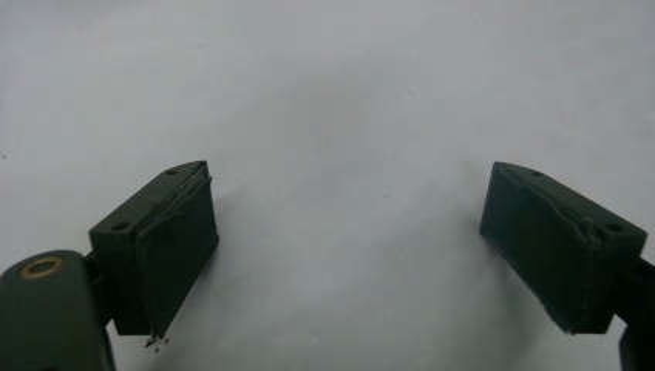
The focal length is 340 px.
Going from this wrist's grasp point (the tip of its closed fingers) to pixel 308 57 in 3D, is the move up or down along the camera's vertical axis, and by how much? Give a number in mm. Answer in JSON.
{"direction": "up", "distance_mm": 52}

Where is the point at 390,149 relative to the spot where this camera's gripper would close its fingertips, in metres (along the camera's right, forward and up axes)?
(0.011, 0.002, 0.014)

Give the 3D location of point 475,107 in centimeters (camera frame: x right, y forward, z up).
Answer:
(5.3, 12.1, 2.8)

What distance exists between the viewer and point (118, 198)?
0.10 metres

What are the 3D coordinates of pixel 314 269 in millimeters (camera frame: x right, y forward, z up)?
(-4, 96, -24)

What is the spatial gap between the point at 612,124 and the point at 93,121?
0.18 m

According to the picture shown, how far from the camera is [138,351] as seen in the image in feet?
0.28

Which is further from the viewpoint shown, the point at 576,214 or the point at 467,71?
the point at 467,71

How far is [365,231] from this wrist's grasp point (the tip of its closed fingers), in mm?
16

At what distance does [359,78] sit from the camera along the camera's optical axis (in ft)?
0.41

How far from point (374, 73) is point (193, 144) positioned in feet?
0.23

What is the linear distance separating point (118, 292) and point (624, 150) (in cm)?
15.4

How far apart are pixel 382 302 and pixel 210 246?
51mm

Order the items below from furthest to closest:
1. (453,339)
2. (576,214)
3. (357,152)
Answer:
1. (357,152)
2. (453,339)
3. (576,214)

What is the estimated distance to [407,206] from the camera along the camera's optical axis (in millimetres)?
105

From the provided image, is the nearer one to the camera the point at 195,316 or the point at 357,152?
the point at 195,316

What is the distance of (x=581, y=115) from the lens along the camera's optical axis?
0.12m

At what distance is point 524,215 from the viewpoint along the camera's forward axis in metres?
0.07

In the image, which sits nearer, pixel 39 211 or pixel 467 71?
pixel 39 211

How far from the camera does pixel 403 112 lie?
0.12 metres

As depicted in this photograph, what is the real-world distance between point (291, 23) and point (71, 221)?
0.11 metres

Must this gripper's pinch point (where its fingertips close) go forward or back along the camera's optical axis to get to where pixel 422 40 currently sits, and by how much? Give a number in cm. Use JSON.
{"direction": "forward", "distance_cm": 2.3}

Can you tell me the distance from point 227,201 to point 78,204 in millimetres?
47

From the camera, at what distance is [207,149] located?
0.11 m

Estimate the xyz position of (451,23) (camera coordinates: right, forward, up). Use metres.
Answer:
(0.052, 0.139, 0.068)

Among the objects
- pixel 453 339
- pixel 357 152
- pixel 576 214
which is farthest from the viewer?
pixel 357 152

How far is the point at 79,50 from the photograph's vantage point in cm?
13.0
